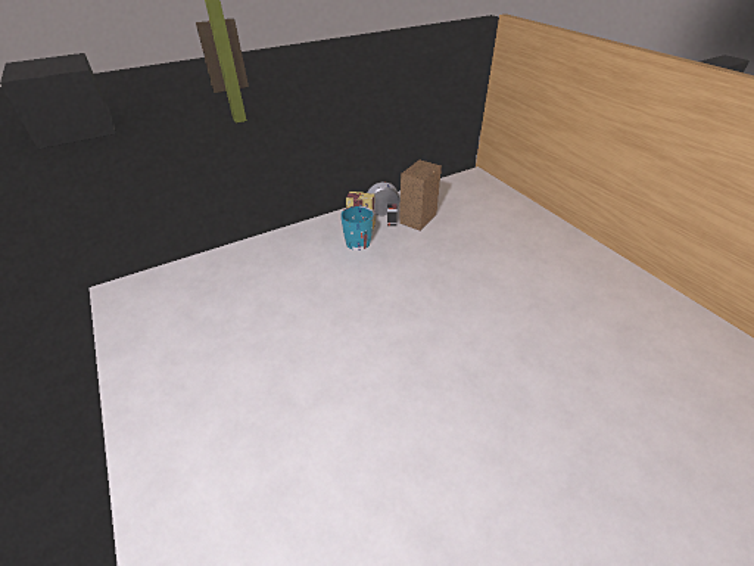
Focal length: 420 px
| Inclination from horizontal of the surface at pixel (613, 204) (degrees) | 90 |
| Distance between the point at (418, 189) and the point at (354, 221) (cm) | 17.6 |
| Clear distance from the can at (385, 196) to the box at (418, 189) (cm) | 2.5 |
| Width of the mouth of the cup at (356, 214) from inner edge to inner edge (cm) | 6.9 |
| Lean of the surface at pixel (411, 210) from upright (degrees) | 0 |
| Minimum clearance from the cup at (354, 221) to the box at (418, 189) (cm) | 9.5 |
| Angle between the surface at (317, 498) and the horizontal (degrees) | 0 |
